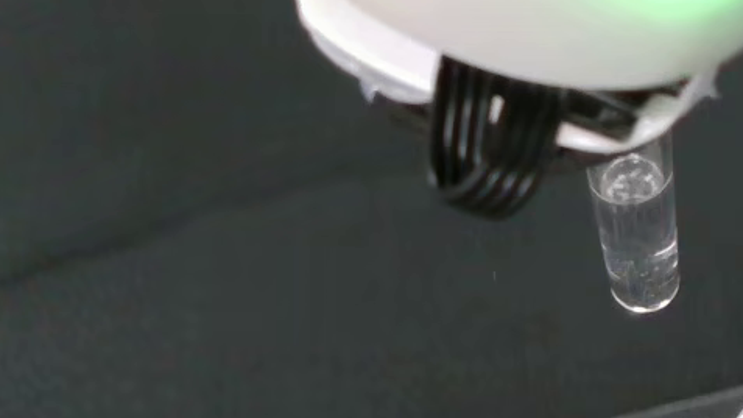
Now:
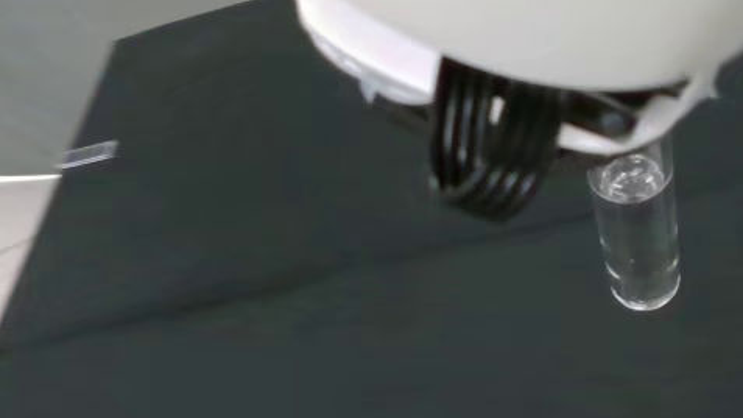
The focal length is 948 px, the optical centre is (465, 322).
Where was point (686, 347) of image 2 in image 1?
[597, 278]
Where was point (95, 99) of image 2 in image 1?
out of view
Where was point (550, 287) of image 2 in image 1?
[433, 219]
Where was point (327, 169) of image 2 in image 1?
[171, 99]
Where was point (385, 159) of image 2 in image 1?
[238, 82]
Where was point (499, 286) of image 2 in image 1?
[372, 222]
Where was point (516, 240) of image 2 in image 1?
[392, 166]
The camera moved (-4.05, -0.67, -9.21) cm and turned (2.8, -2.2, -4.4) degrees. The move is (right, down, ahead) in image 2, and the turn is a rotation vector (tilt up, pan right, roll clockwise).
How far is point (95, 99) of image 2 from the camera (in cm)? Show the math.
Same point in image 1: out of view, so can't triangulate
Depth: about 76.8 cm
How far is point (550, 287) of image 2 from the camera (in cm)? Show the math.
Same point in image 1: (433, 219)
Lens distortion: small
With the camera's turn undone = (433, 219) rotated by (-2.8, 2.2, 4.4) degrees = (476, 265)
Shift in x = 476 - 550 = -74 px
Pixels from centre = 476 - 465 = 11 px
Depth = (focal length * move right - pixels from centre * move ahead) / shift = (948 * (-4.05) - 11 * (-9.21)) / (-74) = (-3839.4 - (-101.31)) / (-74) = -3738.09 / (-74) = 50.5 cm
